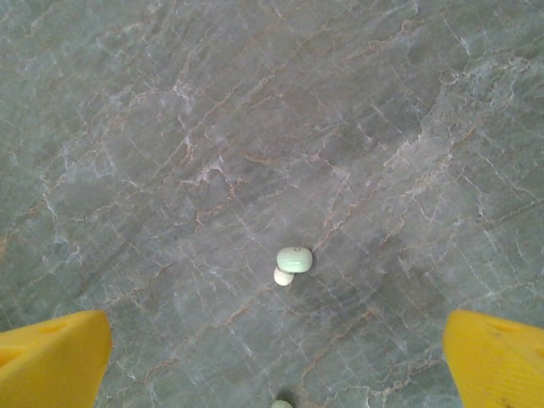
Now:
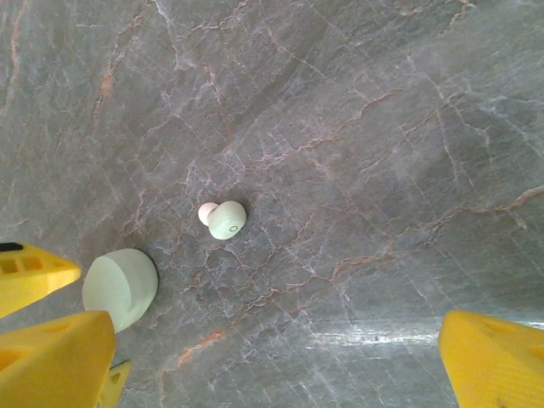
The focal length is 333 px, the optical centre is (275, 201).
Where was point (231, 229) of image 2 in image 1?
hidden
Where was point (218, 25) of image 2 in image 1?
[83, 219]
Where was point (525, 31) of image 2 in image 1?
[222, 237]
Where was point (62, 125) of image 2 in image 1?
out of view
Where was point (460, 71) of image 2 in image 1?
[200, 253]
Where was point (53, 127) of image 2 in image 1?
out of view
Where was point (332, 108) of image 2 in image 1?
[144, 270]
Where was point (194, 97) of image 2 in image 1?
[65, 260]
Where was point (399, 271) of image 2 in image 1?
[181, 369]
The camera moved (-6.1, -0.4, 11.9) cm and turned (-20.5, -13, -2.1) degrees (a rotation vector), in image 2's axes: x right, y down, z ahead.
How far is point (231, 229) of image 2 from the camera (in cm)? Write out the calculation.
In image 1: hidden, so can't triangulate
Depth ~ 16.0 cm
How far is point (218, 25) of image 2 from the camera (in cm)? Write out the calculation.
In image 1: (83, 219)
Lens distortion: small
Without the rotation = (83, 219) rotated by (20.5, 13, 2.1) degrees = (169, 95)
Shift in y = 95 - 25 = 70 px
Pixels from centre = 95 - 201 = -106 px
Depth = (focal length * move down - pixels from centre * move ahead) / shift = (333 * (-0.4) - (-106) * 11.9) / 70 = (-133.2 - (-1261.4)) / 70 = 1128.2 / 70 = 16.1 cm
